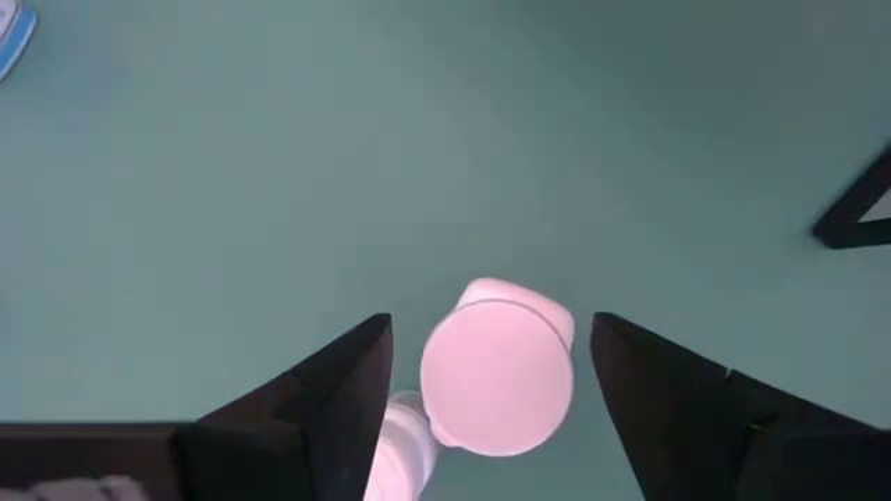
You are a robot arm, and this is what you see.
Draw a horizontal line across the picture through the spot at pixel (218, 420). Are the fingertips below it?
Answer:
no
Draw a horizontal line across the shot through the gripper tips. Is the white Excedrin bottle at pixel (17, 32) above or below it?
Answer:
above
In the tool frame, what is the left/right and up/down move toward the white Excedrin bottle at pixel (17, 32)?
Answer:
25.4 cm left, 8.3 cm up
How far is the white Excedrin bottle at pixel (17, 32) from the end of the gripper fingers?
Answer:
32.4 cm
